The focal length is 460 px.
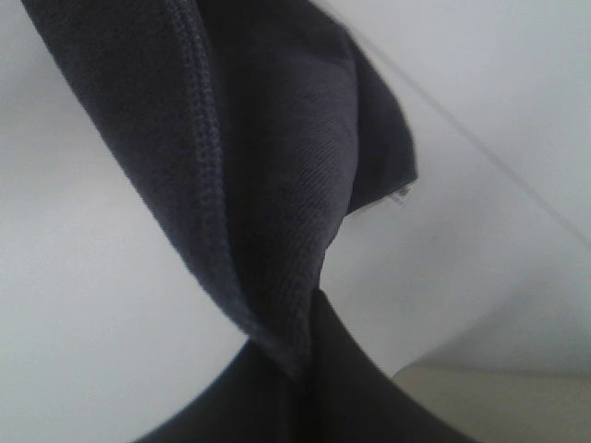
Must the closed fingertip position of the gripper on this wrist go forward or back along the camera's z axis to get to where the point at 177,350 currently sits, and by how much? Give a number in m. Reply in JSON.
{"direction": "forward", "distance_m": 0.221}

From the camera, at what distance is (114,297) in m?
0.34

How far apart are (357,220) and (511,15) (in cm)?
24.1

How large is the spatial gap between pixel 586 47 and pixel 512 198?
0.17m

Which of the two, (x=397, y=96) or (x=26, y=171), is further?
(x=397, y=96)

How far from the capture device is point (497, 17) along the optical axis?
1.388 feet

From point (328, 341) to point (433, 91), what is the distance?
35.4cm

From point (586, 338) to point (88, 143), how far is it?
432mm

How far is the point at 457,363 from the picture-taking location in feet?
1.22

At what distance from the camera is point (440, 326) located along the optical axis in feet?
1.23

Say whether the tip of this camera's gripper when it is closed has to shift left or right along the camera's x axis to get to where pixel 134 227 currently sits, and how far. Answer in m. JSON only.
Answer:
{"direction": "left", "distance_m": 0.121}

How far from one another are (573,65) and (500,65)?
74mm

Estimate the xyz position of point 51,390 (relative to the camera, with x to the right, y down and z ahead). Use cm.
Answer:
(-17.1, 13.0, 32.6)

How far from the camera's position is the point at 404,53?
0.40m

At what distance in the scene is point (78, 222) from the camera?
0.34m

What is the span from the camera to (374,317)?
36.7 cm

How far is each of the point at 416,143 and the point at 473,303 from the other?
0.461 ft

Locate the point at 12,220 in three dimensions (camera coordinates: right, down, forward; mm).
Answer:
(-203, 11, 335)

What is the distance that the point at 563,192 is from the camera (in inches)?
16.03

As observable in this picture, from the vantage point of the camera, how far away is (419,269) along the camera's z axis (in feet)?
1.24

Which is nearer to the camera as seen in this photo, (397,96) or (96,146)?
(96,146)

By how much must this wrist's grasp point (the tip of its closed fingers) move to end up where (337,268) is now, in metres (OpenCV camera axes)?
(0.033, 0.019, 0.248)

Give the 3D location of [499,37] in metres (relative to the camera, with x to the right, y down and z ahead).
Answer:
(0.183, -0.151, 0.420)

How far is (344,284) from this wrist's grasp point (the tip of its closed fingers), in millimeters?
252
